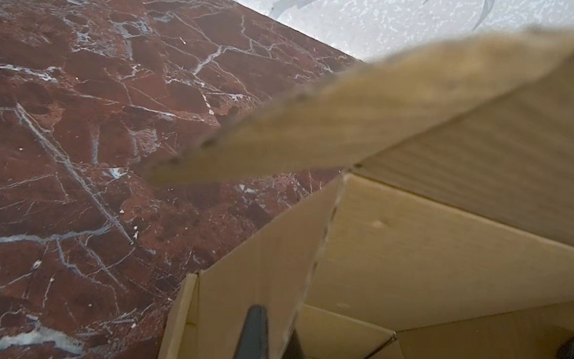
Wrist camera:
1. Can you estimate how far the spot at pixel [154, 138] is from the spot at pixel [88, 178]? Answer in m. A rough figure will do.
About 0.07 m, straight-line.
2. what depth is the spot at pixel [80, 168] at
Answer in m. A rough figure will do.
Looks like 0.25 m.
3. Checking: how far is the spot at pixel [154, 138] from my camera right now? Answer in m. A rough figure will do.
0.30 m.
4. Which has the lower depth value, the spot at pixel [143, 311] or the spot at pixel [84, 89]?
Pretty sure it's the spot at pixel [143, 311].
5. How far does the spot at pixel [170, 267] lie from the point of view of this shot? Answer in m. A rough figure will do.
Its depth is about 0.25 m.
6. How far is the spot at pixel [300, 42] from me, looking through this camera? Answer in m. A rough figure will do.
It's roughly 0.54 m from the lens.
